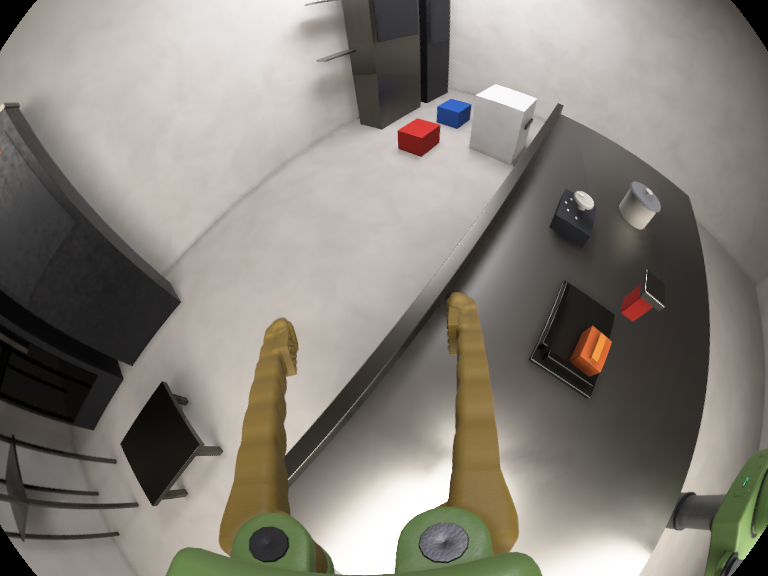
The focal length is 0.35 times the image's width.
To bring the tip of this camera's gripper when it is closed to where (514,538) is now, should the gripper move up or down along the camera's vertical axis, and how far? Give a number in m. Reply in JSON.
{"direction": "down", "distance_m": 0.027}

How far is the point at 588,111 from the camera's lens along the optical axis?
6.700 ft

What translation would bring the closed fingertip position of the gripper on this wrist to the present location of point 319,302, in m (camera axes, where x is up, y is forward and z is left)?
(-0.061, 1.372, 0.365)

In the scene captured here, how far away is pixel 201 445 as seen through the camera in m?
0.935

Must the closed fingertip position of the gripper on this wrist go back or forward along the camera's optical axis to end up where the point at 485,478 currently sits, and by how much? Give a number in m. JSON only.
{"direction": "back", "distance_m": 0.123}

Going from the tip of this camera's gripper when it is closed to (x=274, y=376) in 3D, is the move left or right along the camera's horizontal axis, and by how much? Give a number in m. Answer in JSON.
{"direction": "left", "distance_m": 0.039}

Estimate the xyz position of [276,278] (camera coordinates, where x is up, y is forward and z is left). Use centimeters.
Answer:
(6.1, 165.3, 69.0)

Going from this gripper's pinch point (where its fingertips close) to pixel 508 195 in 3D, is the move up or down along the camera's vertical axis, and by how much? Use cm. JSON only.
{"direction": "up", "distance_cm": 23.7}

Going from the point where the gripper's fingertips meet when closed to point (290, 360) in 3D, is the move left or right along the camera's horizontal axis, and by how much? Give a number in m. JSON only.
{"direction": "left", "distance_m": 0.040}

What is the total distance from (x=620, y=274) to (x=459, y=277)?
433 millimetres

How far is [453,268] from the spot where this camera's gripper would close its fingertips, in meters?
0.335

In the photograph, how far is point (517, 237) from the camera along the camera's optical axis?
0.560 m

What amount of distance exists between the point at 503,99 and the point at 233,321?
2607 millimetres

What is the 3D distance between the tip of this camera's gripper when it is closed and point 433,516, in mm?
135

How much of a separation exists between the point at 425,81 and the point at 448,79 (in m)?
0.743

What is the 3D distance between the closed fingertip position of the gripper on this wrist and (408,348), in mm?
305

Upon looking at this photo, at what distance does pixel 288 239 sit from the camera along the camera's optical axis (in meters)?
1.808

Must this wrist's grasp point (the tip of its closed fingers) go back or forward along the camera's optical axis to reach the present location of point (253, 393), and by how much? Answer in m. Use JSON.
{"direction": "back", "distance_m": 0.077}

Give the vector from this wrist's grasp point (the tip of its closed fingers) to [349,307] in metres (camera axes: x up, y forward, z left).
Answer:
(-0.087, 1.342, 0.184)

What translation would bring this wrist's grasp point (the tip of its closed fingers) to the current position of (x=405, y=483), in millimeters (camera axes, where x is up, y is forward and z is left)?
(-283, 177, -43)
